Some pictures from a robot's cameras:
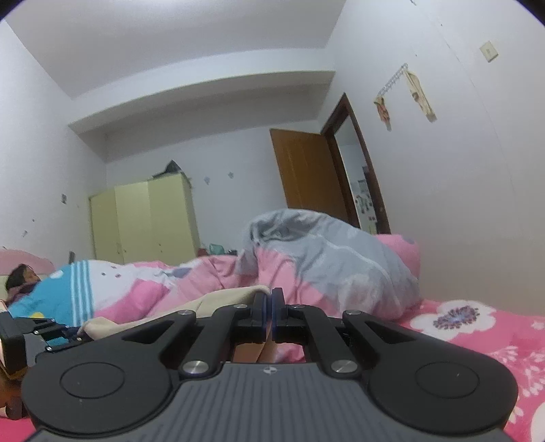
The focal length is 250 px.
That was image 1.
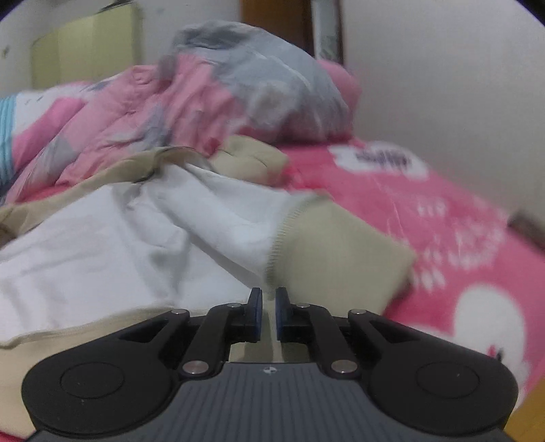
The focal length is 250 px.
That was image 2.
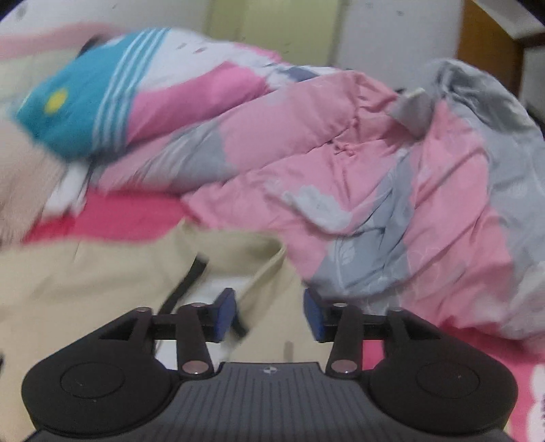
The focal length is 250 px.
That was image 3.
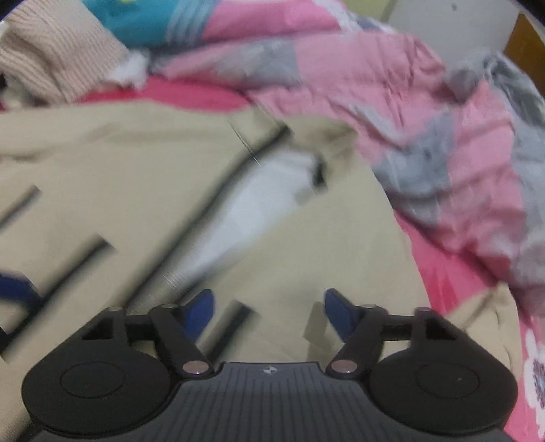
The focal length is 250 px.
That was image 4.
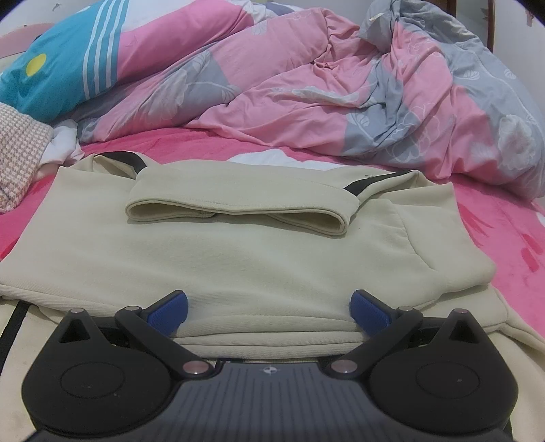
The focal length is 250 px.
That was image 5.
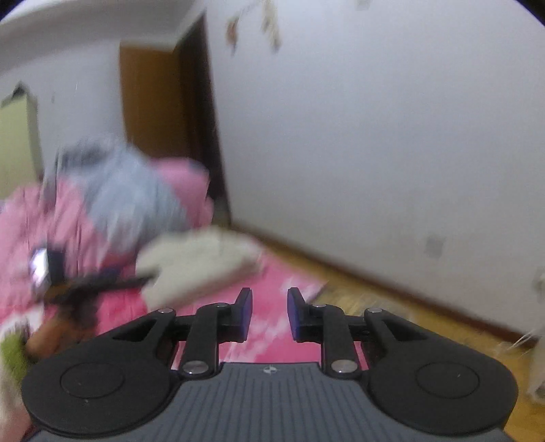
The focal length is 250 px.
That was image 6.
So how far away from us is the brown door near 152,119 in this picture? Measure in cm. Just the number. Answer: 203
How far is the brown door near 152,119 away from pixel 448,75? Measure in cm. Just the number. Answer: 230
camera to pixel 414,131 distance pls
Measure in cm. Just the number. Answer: 79
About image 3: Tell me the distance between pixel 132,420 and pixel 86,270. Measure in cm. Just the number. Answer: 31
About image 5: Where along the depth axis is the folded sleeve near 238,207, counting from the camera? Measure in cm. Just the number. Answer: 20
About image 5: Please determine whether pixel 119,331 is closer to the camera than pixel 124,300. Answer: Yes.
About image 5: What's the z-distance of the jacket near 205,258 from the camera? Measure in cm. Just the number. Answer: 16
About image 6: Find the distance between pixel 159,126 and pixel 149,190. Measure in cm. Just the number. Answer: 184
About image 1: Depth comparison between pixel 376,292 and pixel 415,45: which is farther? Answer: pixel 415,45
